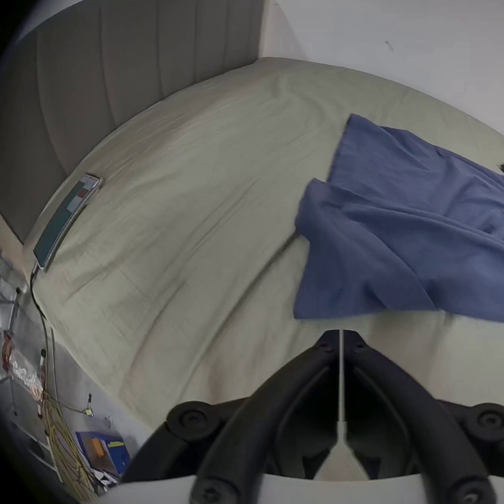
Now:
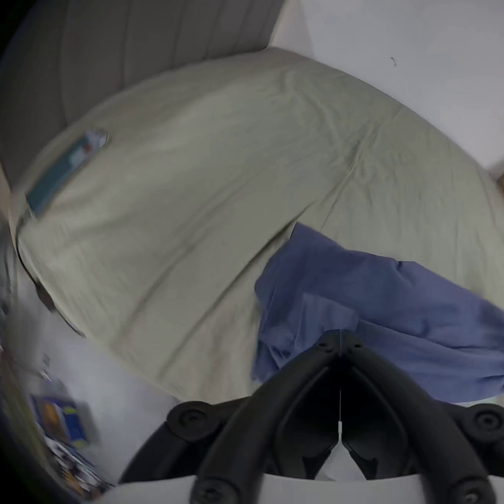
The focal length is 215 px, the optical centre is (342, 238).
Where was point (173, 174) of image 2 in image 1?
[163, 203]
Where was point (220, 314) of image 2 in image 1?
[218, 356]
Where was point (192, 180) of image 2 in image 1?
[182, 206]
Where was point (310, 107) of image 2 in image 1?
[309, 105]
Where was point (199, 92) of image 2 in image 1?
[189, 115]
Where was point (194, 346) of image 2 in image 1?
[194, 393]
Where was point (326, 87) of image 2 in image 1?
[324, 83]
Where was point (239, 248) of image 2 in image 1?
[235, 276]
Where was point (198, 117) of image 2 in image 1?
[188, 139]
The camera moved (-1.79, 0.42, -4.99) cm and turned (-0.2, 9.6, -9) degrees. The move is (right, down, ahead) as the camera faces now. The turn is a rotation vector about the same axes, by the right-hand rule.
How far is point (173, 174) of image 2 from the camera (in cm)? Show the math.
In image 1: (163, 203)
Lens distortion: too large to triangulate
Depth by eye ≈ 20.0 cm
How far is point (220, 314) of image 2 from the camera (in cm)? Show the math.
In image 1: (218, 356)
Lens distortion: too large to triangulate
Depth by eye ≈ 15.7 cm
